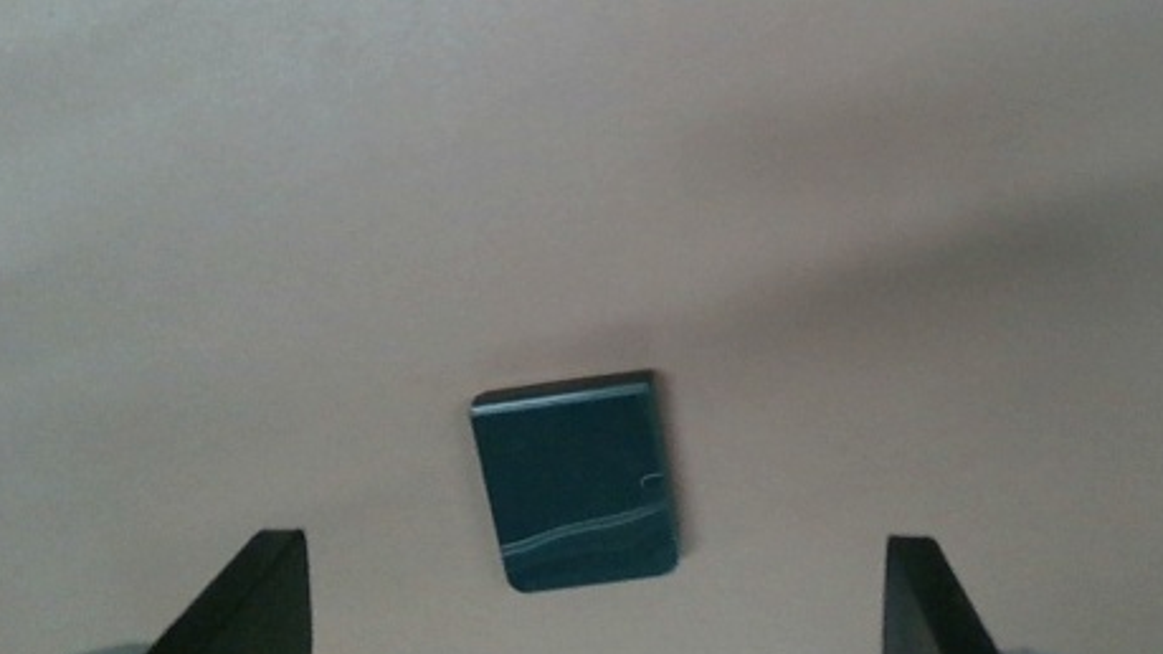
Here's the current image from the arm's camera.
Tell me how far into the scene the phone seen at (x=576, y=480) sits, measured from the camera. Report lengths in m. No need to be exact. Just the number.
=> 0.39
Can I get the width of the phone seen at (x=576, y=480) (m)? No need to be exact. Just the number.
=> 0.07
